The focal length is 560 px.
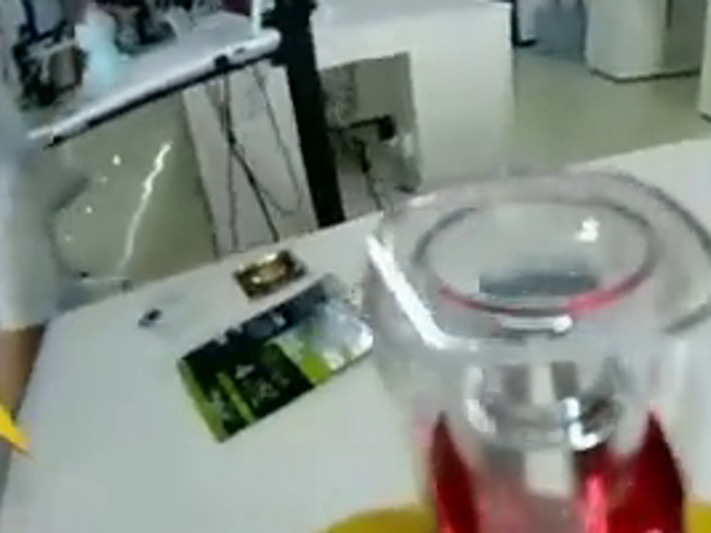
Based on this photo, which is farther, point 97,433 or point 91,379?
point 91,379

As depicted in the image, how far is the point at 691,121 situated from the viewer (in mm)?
2598

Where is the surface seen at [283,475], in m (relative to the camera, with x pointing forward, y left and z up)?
(0.318, 0.050, -0.121)

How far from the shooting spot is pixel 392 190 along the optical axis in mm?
2247

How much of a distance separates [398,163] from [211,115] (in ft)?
2.584

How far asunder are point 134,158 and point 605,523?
4012 millimetres

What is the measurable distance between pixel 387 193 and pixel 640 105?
5.829 feet

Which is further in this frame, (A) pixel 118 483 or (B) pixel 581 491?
(A) pixel 118 483

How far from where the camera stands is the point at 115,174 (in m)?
3.453

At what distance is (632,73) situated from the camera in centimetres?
329.2

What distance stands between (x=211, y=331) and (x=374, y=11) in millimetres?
1960

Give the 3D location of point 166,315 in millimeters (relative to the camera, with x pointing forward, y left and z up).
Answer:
(493, 178, -44)

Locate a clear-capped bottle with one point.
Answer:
[549, 395]

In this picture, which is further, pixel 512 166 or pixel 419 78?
pixel 512 166

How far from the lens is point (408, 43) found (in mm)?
1858

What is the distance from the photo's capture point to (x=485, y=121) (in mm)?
2058

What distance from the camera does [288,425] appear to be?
1.156 ft

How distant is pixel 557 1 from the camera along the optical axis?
3.939 m
